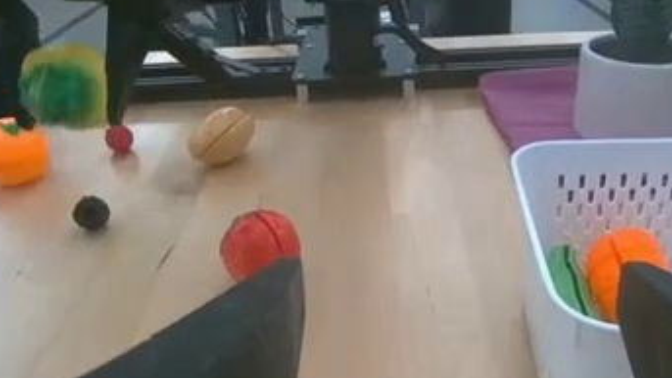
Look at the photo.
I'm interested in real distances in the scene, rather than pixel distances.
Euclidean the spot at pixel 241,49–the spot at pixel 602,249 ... 54.2 centimeters.
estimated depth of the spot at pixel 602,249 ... 31.2 centimeters.
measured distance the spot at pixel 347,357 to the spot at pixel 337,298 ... 4.9 centimeters.
